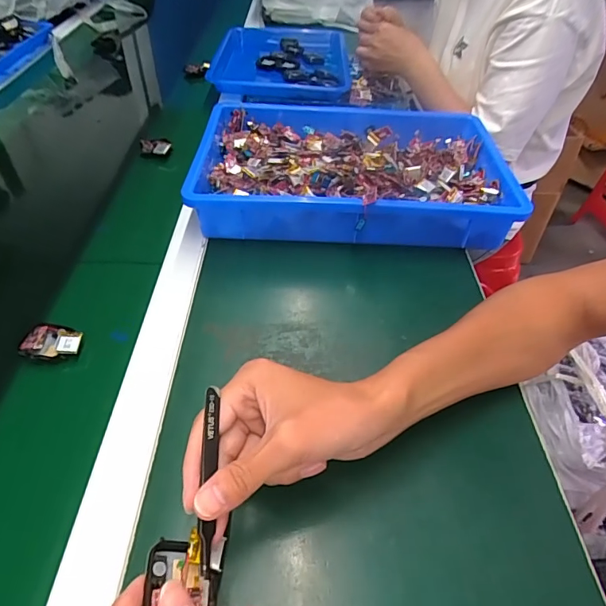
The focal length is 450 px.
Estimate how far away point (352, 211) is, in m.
0.537
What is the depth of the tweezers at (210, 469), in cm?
26.7
